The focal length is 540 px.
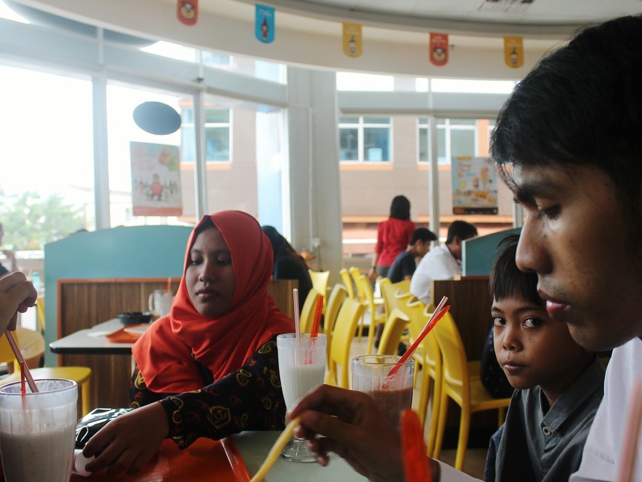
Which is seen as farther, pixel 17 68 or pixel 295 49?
pixel 295 49

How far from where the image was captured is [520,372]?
1340 mm

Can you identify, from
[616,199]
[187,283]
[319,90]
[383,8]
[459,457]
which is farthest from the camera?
[319,90]

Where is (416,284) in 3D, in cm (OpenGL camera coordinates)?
(75, -34, -422)

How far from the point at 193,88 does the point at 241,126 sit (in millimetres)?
1212

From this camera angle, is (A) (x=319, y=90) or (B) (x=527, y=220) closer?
(B) (x=527, y=220)

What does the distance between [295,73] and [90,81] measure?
2776mm

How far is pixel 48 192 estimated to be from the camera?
4812 millimetres

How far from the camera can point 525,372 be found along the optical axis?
1.33 metres

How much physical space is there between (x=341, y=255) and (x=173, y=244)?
406cm

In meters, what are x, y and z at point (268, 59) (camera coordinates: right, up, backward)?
(-0.58, 2.01, -6.01)

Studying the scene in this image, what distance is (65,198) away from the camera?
4.94m

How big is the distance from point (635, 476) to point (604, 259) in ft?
1.28

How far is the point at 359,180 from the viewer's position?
7905mm

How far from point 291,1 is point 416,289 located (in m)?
3.32

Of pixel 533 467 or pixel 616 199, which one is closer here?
pixel 616 199

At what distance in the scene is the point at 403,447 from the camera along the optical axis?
0.36m

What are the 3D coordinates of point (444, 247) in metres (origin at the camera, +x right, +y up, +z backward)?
(0.99, -0.05, -4.33)

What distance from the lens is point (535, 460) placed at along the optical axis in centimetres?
125

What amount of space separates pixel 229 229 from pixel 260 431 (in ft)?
1.94

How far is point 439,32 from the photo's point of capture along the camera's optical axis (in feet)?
20.6

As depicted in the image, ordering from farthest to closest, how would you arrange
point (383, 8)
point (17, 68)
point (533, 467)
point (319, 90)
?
point (319, 90) → point (383, 8) → point (17, 68) → point (533, 467)

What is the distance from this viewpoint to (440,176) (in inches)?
302
